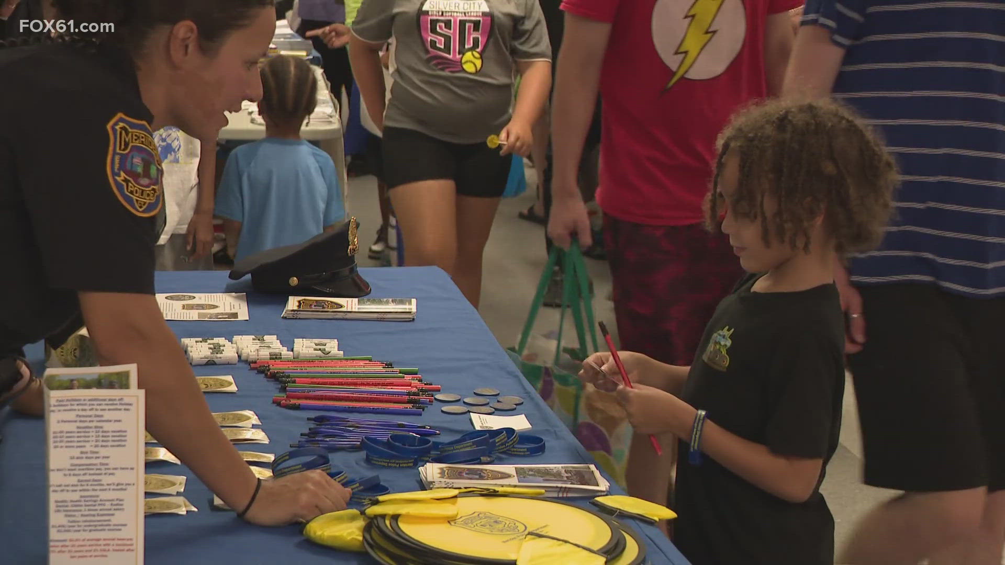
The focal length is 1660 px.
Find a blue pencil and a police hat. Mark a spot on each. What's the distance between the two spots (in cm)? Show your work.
Blue pencil: at (350, 408), depth ≈ 237.1 cm
Police hat: at (309, 267), depth ≈ 294.8 cm
Difference across the image ≈ 24.3 cm
Depth difference = 294.8 − 237.1 = 57.7 cm
Distance = √(difference across the image² + depth difference²) = √(24.3² + 57.7²) = 62.6 cm
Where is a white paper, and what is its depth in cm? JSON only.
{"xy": [95, 465], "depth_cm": 177.1}
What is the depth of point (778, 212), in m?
2.215
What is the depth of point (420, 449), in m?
2.198
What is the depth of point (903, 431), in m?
2.447
